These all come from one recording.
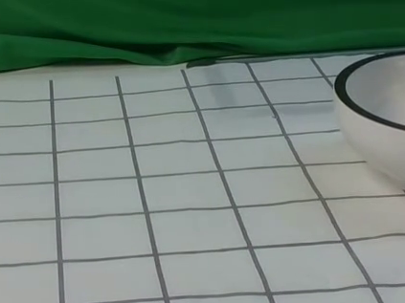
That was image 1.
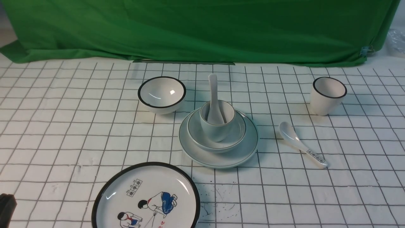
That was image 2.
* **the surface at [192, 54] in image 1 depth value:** 65.2 cm
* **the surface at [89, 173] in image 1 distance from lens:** 50.1 cm
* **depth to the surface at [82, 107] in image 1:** 58.2 cm
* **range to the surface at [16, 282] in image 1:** 40.4 cm
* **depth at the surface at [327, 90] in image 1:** 60.4 cm
